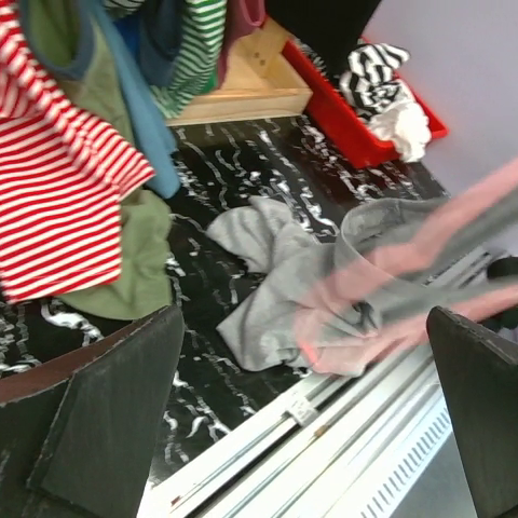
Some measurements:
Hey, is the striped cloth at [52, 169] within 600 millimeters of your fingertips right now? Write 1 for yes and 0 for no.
1
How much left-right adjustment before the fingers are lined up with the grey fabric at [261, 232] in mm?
69 millimeters left
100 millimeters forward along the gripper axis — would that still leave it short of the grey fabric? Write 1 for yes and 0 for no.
1
